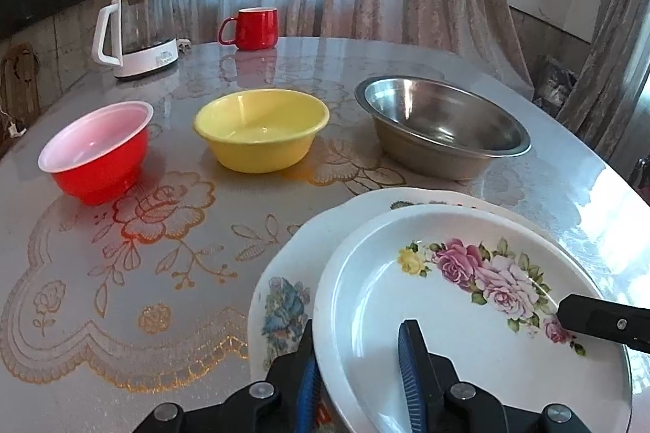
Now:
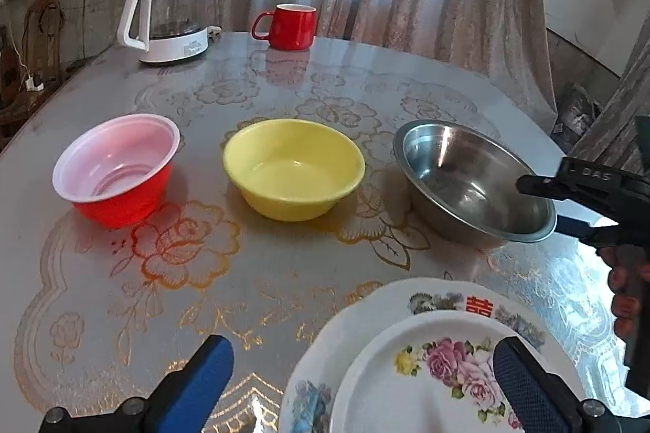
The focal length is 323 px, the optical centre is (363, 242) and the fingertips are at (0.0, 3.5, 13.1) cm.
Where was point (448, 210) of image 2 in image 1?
[417, 135]
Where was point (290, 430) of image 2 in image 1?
[262, 327]
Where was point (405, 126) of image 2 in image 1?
[365, 80]
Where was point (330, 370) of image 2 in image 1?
[309, 270]
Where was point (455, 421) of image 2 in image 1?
[482, 328]
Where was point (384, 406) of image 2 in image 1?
[391, 306]
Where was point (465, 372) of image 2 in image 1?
[484, 279]
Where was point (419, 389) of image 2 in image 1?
[433, 292]
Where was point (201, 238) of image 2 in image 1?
[178, 199]
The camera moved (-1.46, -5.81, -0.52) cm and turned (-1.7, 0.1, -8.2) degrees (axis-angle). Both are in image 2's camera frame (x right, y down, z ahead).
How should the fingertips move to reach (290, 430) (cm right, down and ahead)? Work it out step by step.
In image 1: (262, 327)
Lens distortion: too large to triangulate
Depth ≈ 12.2 cm
Right of the camera ≈ -3.2 cm
Down from the camera ≈ 8.2 cm
From the fingertips = (right, down, depth) - fingertips = (-3.2, 8.2, 12.2) - (0.0, 3.5, 13.1) = (-3.2, 4.7, -0.9) cm
Would closing now pinch that exact spot? no
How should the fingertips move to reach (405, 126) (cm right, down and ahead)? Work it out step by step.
In image 1: (365, 80)
Lens distortion: too large to triangulate
Depth ≈ 29.8 cm
Right of the camera ≈ 4.1 cm
Down from the camera ≈ -11.4 cm
From the fingertips = (right, down, depth) - fingertips = (4.1, -11.4, 29.8) - (0.0, 3.5, 13.1) = (4.1, -14.9, 16.7) cm
Would closing now pinch that exact spot? no
